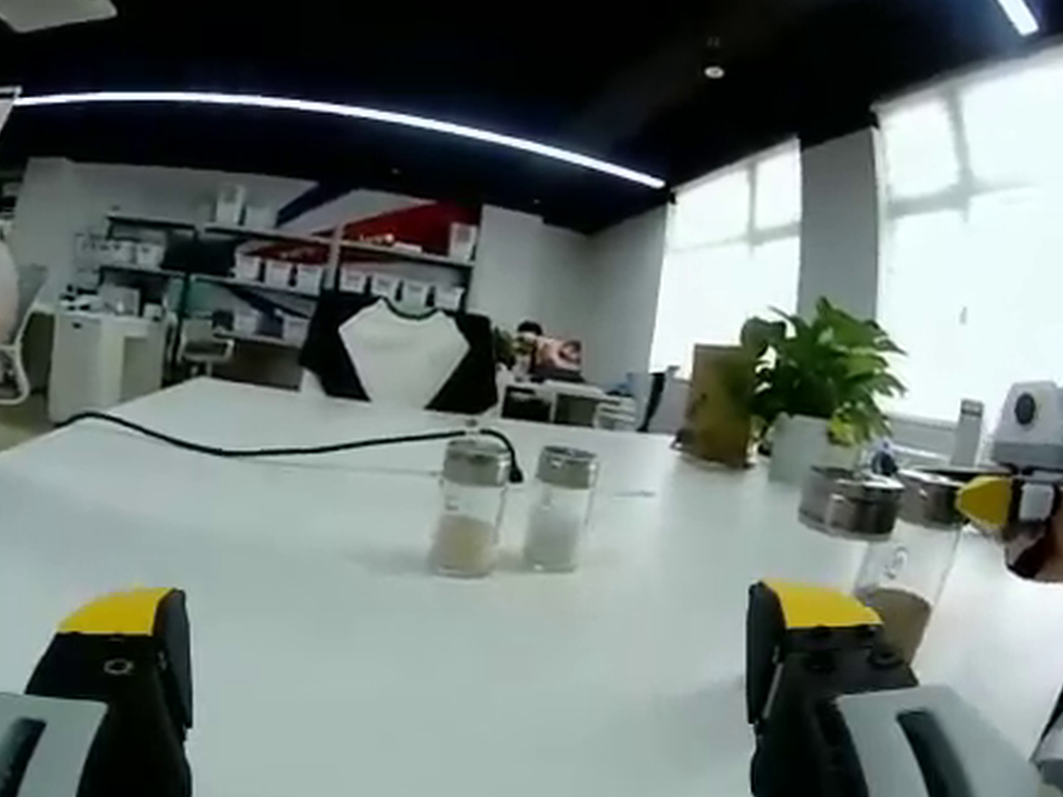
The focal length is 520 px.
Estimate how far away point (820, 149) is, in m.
2.50
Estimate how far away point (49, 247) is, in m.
4.03
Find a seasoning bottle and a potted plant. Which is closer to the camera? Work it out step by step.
Seasoning bottle: pixel (474, 476), depth ≈ 33.2 cm
Potted plant: pixel (822, 383), depth ≈ 79.5 cm
Compare the depths: 33.2 < 79.5
Answer: seasoning bottle
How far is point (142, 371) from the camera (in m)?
3.24
